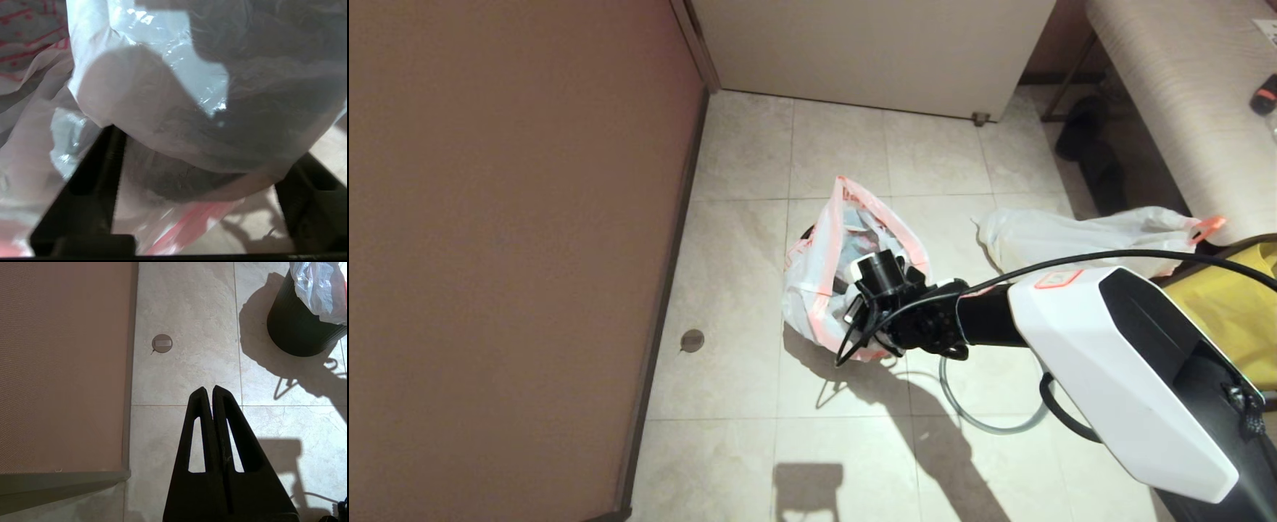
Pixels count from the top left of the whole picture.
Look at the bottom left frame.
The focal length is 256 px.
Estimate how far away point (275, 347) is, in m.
0.78
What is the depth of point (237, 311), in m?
0.81
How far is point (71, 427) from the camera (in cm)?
37.2
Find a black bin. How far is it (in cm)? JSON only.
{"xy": [297, 329], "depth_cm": 64.7}
